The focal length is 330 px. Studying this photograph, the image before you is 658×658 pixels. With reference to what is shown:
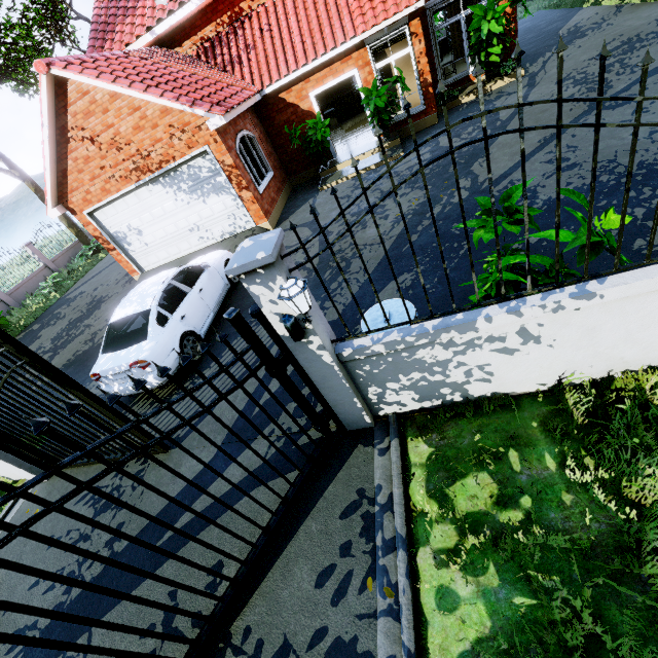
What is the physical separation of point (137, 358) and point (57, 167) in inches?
327

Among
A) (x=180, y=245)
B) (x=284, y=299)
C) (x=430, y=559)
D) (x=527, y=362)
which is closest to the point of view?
(x=284, y=299)

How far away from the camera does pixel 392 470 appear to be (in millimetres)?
3521

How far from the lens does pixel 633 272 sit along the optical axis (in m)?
2.60

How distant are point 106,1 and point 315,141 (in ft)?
37.8

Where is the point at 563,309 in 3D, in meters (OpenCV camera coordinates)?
(1.98, -0.16, 2.77)

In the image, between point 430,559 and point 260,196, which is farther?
point 260,196

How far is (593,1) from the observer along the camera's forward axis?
48.5 feet

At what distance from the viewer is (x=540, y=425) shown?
330 centimetres

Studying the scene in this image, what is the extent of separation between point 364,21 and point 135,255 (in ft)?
34.9

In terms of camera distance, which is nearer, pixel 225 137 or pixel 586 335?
pixel 586 335

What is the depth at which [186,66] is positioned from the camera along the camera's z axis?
1088 cm

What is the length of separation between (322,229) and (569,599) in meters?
3.27

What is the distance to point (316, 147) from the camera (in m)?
11.4

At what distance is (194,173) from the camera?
32.0 feet

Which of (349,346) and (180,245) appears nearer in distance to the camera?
(349,346)

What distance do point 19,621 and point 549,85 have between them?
16068 millimetres

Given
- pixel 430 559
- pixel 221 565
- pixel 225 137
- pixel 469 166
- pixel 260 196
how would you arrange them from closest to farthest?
pixel 430 559 → pixel 221 565 → pixel 469 166 → pixel 225 137 → pixel 260 196

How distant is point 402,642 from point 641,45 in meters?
14.5

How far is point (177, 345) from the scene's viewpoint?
622 centimetres

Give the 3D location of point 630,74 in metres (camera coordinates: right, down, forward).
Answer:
(7.37, -6.22, 8.04)

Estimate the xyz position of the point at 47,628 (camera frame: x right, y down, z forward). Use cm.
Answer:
(-332, 354, 389)

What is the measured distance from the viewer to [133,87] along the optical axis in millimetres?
8117
